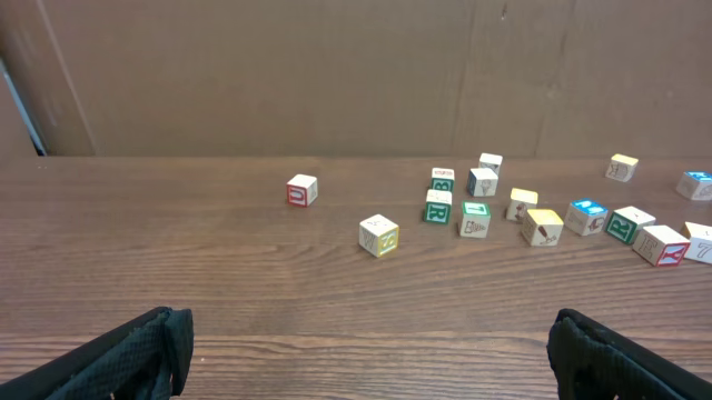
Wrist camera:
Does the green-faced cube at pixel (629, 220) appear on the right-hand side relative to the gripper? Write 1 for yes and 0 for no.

1

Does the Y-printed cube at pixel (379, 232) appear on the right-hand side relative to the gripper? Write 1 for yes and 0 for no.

1

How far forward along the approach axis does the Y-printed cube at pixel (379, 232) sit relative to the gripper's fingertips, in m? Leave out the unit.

0.253

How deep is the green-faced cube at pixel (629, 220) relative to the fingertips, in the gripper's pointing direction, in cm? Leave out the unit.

28.1

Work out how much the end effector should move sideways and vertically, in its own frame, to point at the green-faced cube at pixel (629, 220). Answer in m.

right: 0.305; down: 0.124

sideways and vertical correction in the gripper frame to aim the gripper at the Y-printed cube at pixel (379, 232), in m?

right: 0.023; down: 0.123

